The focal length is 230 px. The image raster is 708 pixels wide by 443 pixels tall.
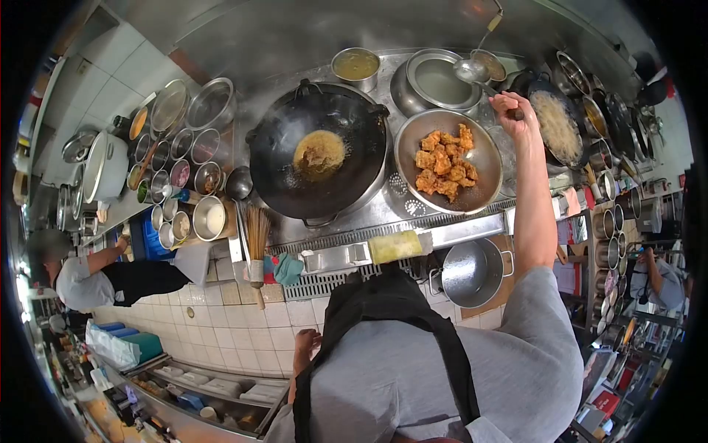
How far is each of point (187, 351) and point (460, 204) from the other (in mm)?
2497

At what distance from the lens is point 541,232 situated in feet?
1.014

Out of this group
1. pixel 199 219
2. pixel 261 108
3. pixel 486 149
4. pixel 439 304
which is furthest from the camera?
pixel 439 304

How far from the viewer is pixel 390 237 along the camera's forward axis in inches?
28.28

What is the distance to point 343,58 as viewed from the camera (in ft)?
2.541

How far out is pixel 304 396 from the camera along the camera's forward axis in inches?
9.43

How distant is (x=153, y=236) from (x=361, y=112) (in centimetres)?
148.3

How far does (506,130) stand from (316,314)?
4.996 ft

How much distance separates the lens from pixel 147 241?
1.056m

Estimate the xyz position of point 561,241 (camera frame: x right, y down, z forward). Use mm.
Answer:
(1294, 125, 961)

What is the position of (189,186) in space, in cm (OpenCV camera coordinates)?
(-66.3, -14.2, 73.4)

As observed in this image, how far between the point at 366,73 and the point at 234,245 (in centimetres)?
84.7

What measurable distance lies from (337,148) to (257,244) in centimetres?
44.3

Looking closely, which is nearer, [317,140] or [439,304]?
[317,140]

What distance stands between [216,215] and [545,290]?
100.4 cm

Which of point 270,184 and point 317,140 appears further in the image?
point 317,140

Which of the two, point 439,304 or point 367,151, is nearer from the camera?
point 367,151

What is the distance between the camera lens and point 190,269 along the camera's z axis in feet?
3.882

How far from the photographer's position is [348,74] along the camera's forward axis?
763mm

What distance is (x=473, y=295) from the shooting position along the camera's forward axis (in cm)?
87.4

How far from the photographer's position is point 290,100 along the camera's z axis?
701mm

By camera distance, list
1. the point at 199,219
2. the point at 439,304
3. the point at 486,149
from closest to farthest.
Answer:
the point at 486,149, the point at 199,219, the point at 439,304

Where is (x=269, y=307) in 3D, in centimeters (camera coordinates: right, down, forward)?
(-63.0, 64.5, 154.0)
